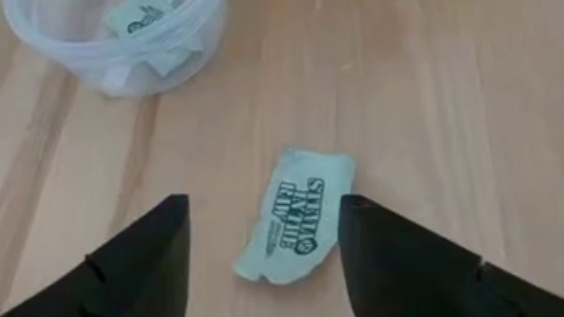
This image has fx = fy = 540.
the flat sachet at pixel column 296, row 214 forward offset from the jaw tips along the tool axis (inches): 3
